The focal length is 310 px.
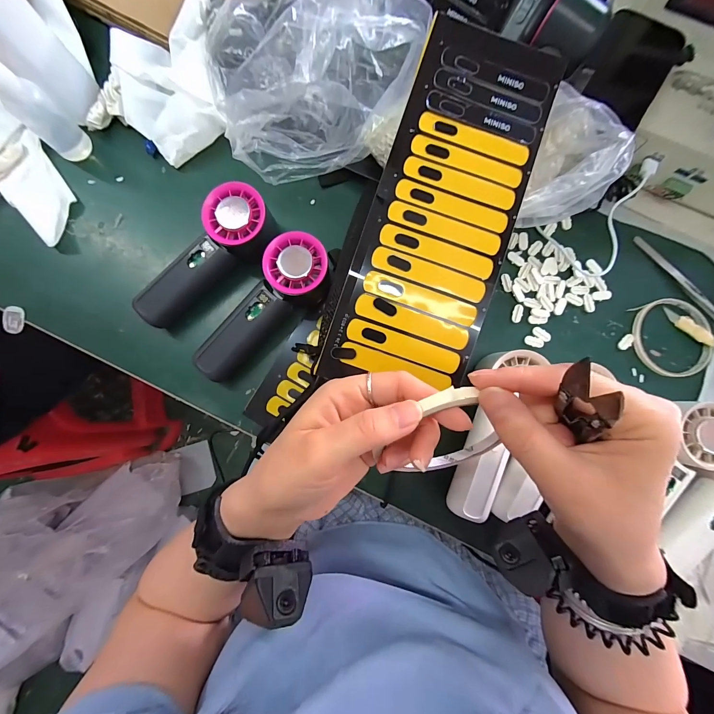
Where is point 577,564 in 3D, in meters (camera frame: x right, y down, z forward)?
(0.134, 0.125, 0.192)

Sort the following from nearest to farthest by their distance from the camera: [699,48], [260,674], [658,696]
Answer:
1. [260,674]
2. [658,696]
3. [699,48]

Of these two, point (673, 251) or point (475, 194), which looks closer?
point (475, 194)

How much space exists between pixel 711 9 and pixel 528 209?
0.300 meters

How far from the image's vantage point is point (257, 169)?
0.295m

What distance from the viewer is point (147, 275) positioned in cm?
32.8

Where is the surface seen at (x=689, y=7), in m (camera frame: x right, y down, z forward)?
(0.324, -0.340, 0.300)

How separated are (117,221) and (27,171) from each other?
0.336 feet

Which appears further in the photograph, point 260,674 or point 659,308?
point 659,308

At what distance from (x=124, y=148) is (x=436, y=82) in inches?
13.21

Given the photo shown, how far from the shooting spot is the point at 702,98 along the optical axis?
30.6 centimetres

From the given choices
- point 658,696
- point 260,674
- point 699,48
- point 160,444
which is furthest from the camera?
point 160,444

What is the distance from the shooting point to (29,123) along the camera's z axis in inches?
11.59

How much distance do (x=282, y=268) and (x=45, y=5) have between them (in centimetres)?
39.0

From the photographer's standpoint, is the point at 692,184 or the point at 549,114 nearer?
the point at 549,114

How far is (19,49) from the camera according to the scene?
0.888ft

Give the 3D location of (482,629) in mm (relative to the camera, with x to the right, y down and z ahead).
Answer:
(93, 201, 235)

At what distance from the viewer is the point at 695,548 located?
28.7cm

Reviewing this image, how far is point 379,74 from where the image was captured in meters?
0.299

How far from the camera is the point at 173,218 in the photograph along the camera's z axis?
0.343 metres

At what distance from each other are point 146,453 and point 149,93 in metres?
0.896

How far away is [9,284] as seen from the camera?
12.58 inches

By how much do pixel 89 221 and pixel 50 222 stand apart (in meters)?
0.034
